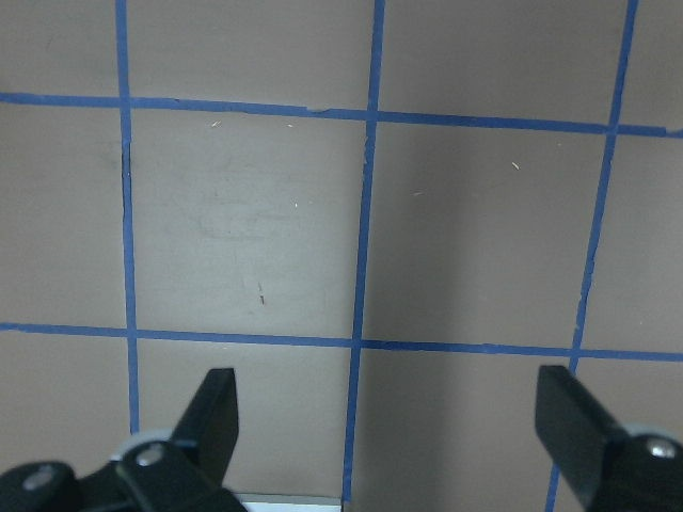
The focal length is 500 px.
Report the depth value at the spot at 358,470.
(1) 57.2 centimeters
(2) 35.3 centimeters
1

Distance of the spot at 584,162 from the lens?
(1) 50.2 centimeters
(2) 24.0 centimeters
1

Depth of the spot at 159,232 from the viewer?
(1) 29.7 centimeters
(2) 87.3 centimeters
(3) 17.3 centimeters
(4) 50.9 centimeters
4

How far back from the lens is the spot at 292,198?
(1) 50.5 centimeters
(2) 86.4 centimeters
1

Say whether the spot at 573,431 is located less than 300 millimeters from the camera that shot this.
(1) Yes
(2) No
1

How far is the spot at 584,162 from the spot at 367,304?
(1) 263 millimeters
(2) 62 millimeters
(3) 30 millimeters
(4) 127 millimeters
1

